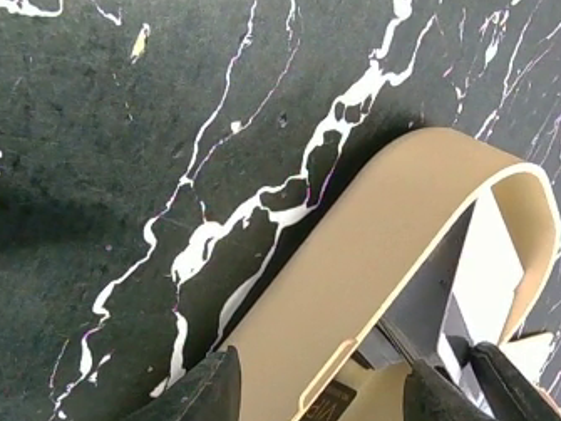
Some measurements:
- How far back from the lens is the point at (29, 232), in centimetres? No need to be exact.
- 15 cm
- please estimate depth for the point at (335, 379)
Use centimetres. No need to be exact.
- 26 cm
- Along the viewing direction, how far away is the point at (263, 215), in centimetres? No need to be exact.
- 20 cm
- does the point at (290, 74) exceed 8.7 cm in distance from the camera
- yes
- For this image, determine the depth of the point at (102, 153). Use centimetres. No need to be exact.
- 16 cm
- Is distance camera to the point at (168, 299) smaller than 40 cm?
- yes
